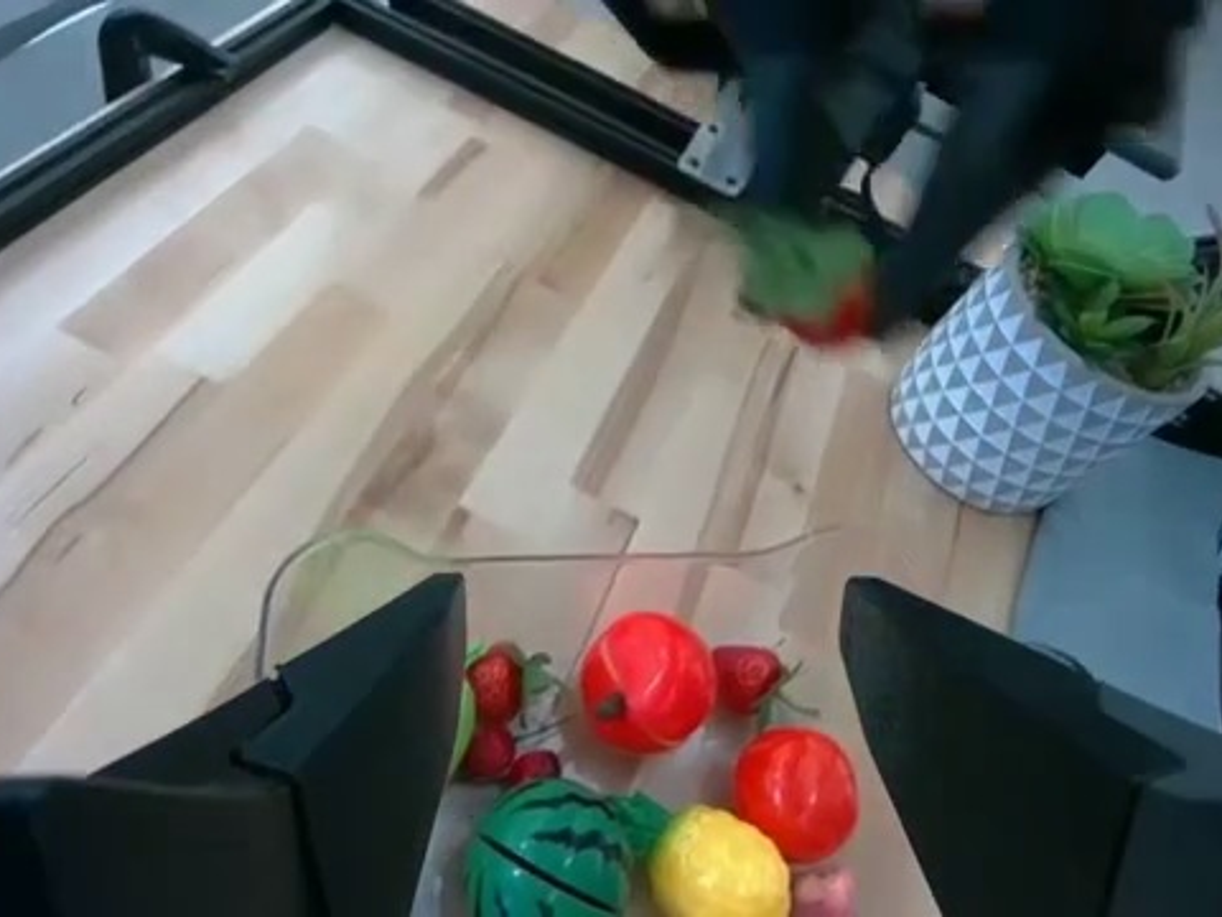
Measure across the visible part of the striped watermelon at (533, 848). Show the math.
Physical span ≈ 5.5 cm
Edge pixels: (469, 848), (625, 848)
Span in pixels = 625 - 469 = 156 px
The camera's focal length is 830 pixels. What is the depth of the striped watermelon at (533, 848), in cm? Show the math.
Distance = focal length × physical span / span in pixels = 830 × 5.5 / 156 = 29.3 cm
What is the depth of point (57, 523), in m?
0.355
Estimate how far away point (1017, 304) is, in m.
0.440
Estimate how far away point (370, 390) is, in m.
0.440
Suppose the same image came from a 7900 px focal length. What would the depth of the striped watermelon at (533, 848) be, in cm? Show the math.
Distance = focal length × physical span / span in pixels = 7900 × 5.5 / 156 = 278.5 cm
